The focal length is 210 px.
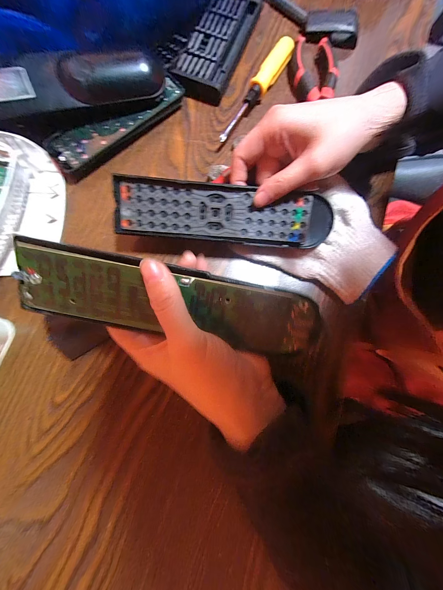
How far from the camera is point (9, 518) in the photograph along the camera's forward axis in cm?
16.7

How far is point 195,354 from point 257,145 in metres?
0.17

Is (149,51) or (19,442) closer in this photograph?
(19,442)

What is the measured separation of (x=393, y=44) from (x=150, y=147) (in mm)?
350

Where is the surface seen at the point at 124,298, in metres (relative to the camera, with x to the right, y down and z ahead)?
(-0.060, 0.002, 0.132)

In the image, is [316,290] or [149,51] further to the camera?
[149,51]

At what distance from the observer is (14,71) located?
0.19 metres

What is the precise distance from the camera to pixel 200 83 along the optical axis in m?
0.24

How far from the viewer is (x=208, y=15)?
0.843 feet

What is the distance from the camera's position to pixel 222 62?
24.9 cm

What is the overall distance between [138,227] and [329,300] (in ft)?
0.65

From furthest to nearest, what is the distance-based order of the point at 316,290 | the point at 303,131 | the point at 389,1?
the point at 389,1 → the point at 316,290 → the point at 303,131

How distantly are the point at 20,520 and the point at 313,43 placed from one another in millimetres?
574

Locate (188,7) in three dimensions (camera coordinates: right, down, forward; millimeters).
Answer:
(-37, -329, 245)

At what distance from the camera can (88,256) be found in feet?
0.41

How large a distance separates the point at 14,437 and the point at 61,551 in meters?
0.09

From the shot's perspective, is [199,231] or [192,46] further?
[192,46]

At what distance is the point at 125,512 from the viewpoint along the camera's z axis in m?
0.17

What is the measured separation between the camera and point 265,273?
0.22 meters

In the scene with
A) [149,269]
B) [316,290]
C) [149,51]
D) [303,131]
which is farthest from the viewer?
[149,51]

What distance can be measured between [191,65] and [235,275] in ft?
0.81

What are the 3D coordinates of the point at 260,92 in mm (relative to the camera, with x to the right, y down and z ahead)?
(44, -230, 243)

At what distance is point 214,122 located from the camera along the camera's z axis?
24.8cm
